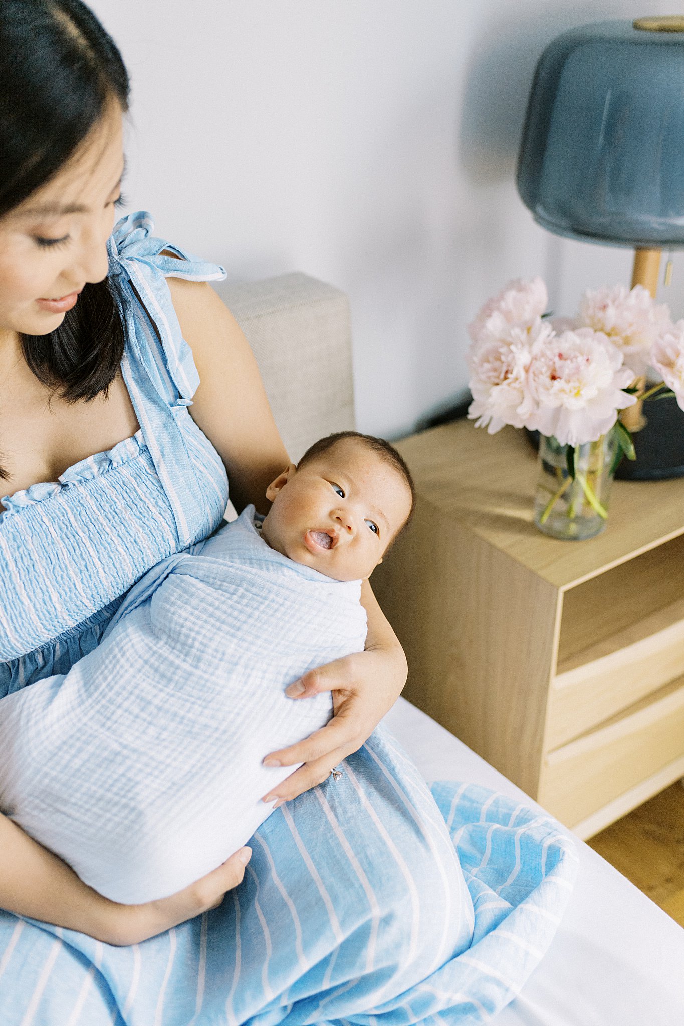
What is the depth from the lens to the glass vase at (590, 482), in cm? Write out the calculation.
Edge pixels: (578, 444), (578, 539)
Real size parallel to the image plane ≈ 13.3 cm
Size in the image = 539 - 444 = 95 px
Focal length ≈ 870 px
Distance = focal length · real size / size in the image = 870 · 13.3 / 95 = 121.8 cm
